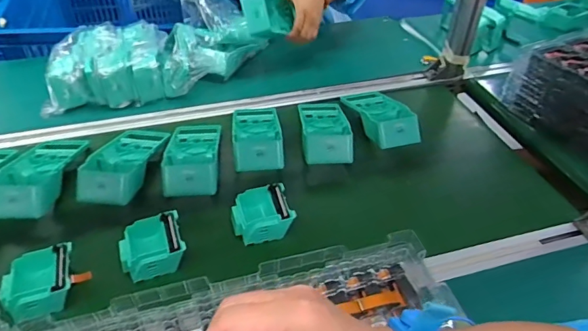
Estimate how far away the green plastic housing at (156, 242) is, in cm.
57.8
